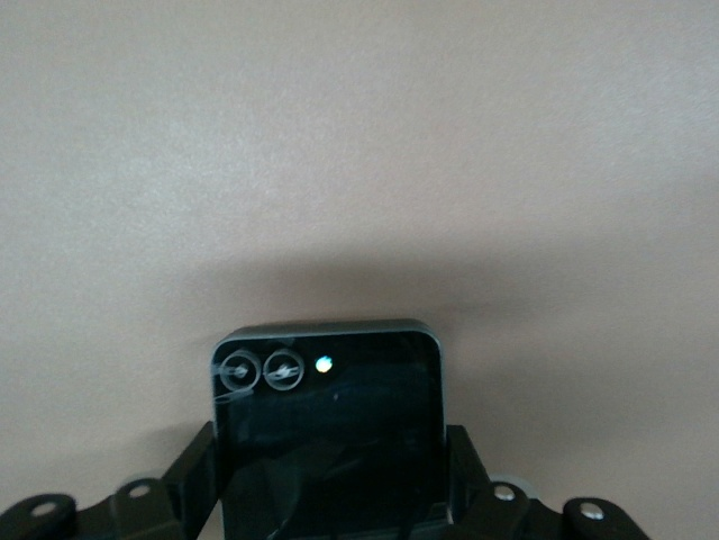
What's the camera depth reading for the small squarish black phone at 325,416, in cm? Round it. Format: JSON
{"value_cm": 13}
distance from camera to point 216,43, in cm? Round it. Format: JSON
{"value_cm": 15}
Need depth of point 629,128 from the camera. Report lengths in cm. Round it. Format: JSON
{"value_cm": 16}
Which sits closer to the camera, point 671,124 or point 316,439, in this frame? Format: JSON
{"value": "point 316,439"}
